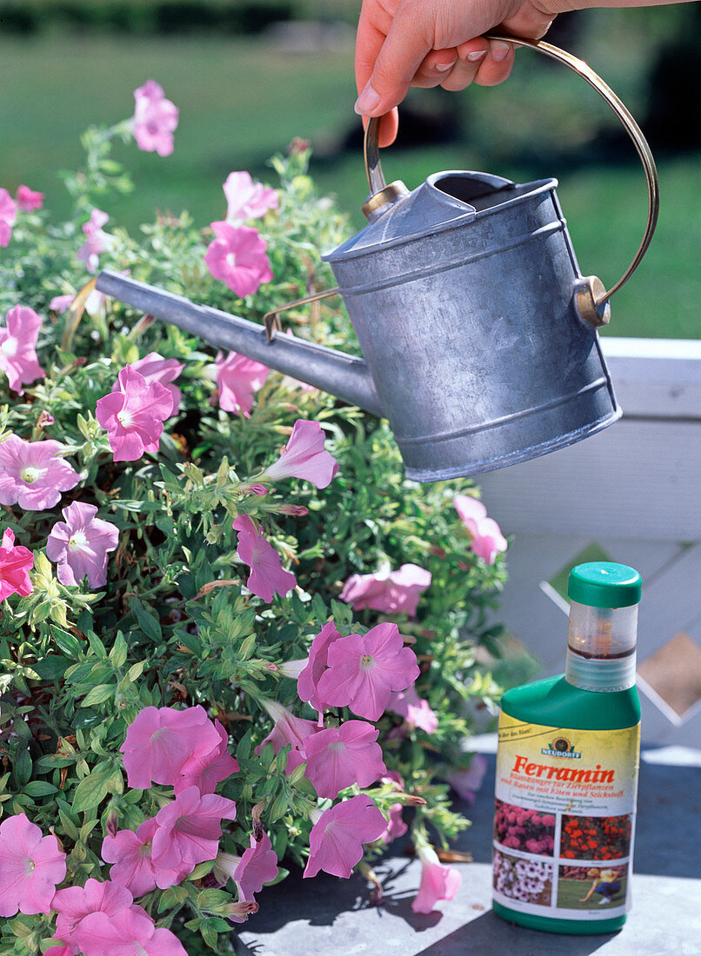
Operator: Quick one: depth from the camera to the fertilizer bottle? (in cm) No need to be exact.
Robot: 106 cm
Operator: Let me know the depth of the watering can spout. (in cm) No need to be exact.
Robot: 111 cm
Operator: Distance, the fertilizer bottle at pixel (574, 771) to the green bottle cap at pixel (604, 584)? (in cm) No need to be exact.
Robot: 12 cm
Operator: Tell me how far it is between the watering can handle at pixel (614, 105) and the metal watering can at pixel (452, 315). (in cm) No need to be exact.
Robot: 16 cm
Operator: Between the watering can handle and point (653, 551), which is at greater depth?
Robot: point (653, 551)
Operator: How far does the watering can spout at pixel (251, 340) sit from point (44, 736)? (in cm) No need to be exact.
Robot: 29 cm
